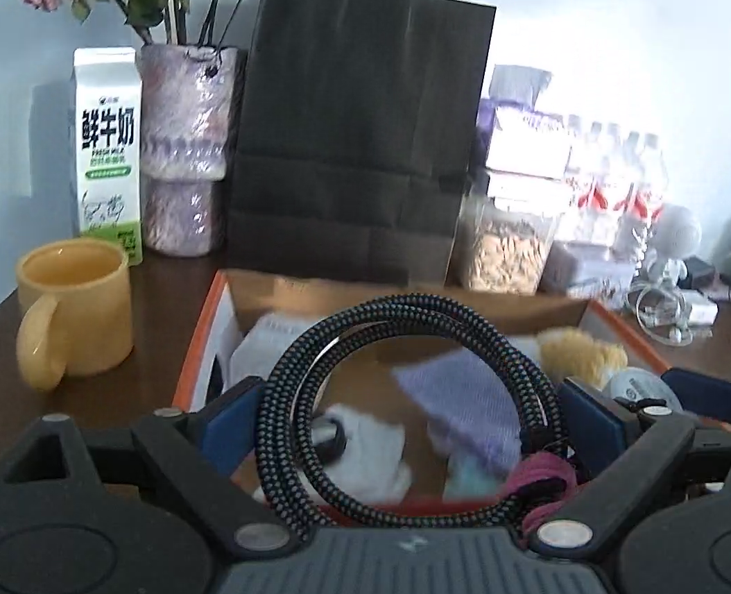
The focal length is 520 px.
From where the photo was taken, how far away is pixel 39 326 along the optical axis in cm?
29.6

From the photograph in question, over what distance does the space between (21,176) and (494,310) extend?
0.685 meters

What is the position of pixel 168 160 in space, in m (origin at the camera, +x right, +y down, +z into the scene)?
(-0.215, -0.142, 0.516)

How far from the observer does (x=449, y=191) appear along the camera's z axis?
21.89 inches

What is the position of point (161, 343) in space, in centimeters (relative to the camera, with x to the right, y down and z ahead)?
(-17.4, 4.2, 41.7)

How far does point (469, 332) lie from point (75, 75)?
18.99 inches

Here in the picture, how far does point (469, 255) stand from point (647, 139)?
1.062 ft

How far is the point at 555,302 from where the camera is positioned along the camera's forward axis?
442 mm

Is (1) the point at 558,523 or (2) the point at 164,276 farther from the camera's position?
(2) the point at 164,276

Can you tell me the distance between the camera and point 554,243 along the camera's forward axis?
2.035ft

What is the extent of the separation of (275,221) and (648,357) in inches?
15.95

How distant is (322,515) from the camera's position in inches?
4.84

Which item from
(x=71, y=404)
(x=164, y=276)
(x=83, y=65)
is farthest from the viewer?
(x=164, y=276)

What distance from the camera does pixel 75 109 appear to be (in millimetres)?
430

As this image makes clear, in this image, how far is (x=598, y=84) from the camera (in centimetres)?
61.1

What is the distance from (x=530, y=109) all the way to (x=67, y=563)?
1.829 ft

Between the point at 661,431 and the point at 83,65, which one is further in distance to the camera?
the point at 83,65

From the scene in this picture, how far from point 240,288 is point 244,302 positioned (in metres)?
0.013

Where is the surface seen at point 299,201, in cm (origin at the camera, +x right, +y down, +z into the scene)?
(-7.4, -10.4, 56.1)

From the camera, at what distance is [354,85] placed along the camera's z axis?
51.5cm

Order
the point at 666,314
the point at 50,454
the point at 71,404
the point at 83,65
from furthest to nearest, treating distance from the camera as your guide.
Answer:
the point at 666,314 → the point at 83,65 → the point at 71,404 → the point at 50,454

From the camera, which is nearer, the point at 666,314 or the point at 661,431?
the point at 661,431

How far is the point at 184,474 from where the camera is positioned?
77 millimetres
